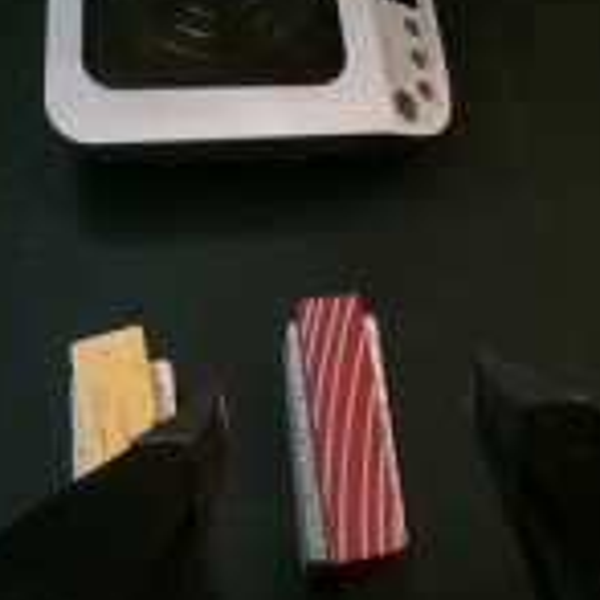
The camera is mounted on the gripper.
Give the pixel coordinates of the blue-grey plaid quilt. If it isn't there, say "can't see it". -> can't see it
Give a pixel on the red block, and its distance along the optical axis in centimeters. If it isn't there, say "can't see it". -> (348, 430), 22.7 cm
